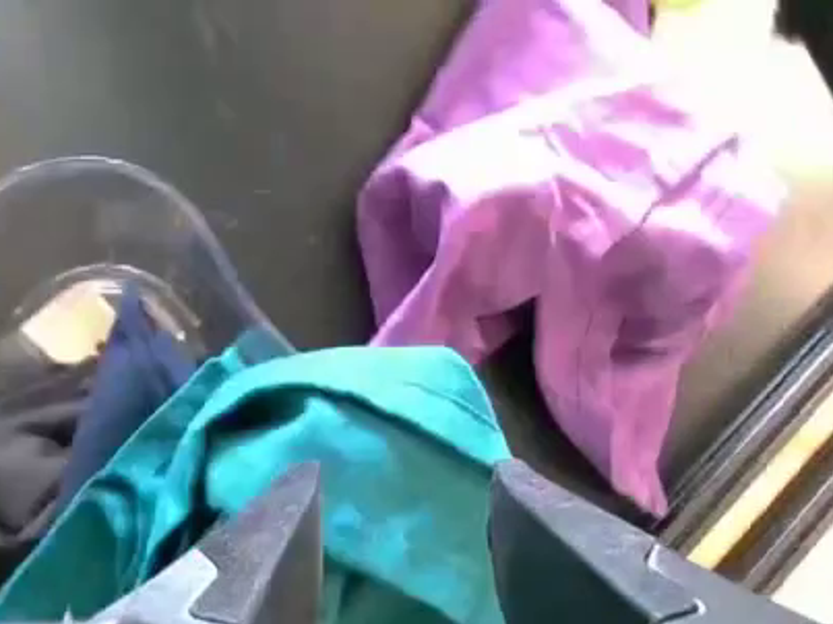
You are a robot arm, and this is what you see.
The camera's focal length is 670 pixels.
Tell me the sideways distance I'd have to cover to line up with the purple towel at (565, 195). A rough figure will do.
right: 7 cm

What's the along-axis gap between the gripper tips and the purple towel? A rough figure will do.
16 cm

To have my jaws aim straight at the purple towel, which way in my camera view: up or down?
up

